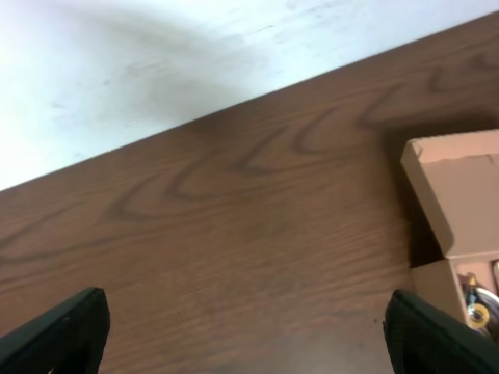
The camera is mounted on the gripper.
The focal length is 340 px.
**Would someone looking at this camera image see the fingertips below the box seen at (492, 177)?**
yes

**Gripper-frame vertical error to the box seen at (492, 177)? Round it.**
down 10 cm

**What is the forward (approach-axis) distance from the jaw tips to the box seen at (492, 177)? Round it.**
30 cm

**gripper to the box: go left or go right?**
right

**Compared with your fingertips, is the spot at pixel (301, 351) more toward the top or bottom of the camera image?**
bottom

